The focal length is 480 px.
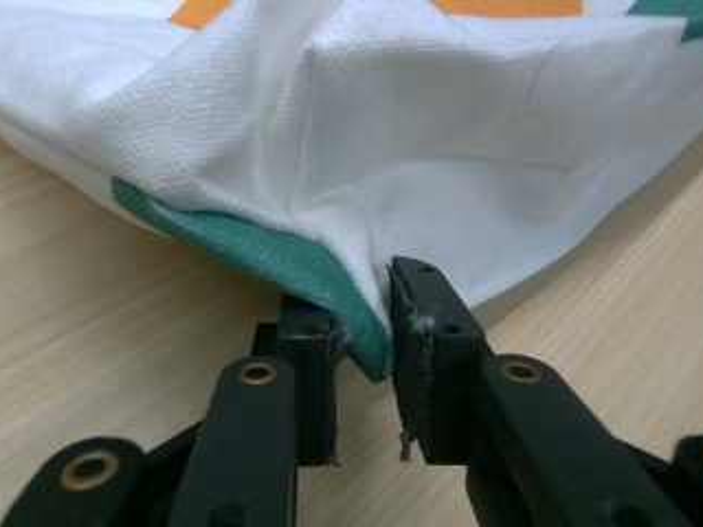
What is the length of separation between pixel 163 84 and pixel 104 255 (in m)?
0.079

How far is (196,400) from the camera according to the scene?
122 millimetres

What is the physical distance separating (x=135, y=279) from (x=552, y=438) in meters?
0.119

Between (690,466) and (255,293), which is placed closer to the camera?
(690,466)

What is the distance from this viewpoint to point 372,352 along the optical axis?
0.092m

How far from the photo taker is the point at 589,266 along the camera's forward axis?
176 millimetres

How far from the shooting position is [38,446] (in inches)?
4.22

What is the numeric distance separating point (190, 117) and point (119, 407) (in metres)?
0.078

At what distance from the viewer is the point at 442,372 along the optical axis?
0.254 ft

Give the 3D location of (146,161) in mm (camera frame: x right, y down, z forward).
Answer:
(-35, -17, 78)

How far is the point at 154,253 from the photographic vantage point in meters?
0.144

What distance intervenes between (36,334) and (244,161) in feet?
0.270

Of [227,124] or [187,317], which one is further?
[187,317]

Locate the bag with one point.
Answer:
(427,141)

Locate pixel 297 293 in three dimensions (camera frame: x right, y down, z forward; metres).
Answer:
(-0.010, 0.005, 0.087)

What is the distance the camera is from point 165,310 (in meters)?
0.135

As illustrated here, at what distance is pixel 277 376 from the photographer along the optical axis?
0.229 feet

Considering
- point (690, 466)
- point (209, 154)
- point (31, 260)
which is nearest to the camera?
point (690, 466)
